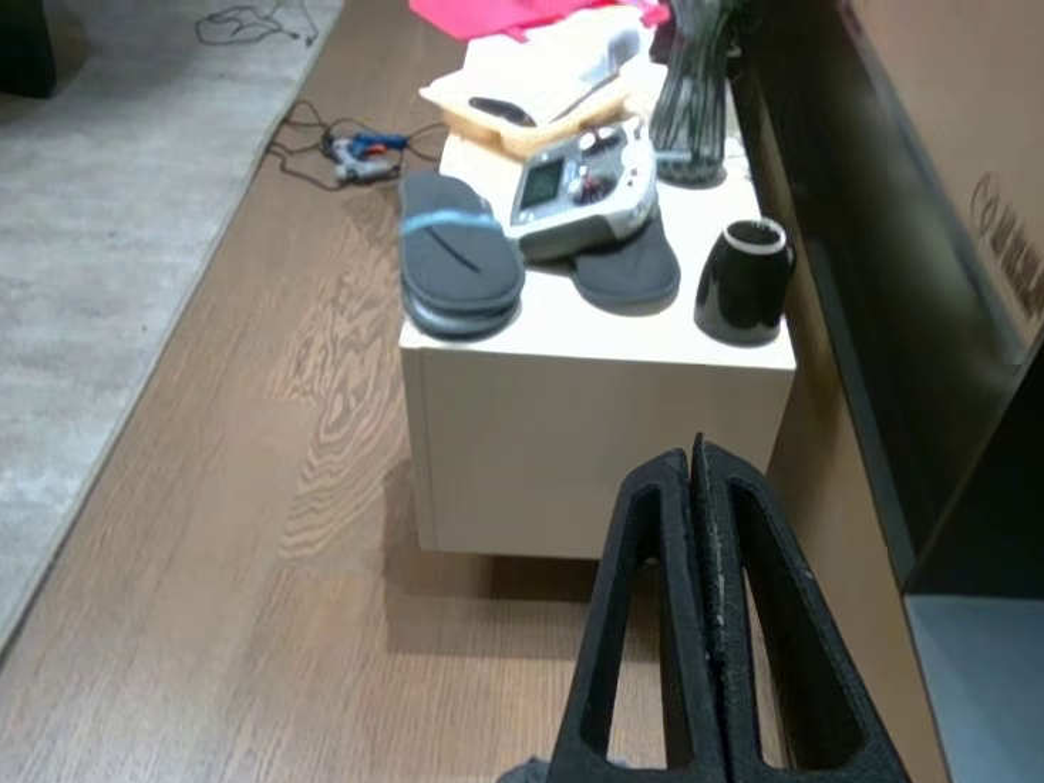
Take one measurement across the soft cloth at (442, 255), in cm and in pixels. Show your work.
True size ≈ 11.2 cm
Edge pixels: (401, 256), (517, 254)
Size in the image = √((517 - 401)² + (256 - 254)²) = 116 px
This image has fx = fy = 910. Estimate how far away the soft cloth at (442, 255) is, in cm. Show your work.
Distance = focal length · true size / size in the image = 910 · 11.2 / 116 = 87.9 cm
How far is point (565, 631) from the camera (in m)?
1.13
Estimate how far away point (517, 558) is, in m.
1.19
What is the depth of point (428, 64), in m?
2.20
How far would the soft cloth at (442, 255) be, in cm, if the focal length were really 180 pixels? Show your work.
Distance = focal length · true size / size in the image = 180 · 11.2 / 116 = 17.4 cm
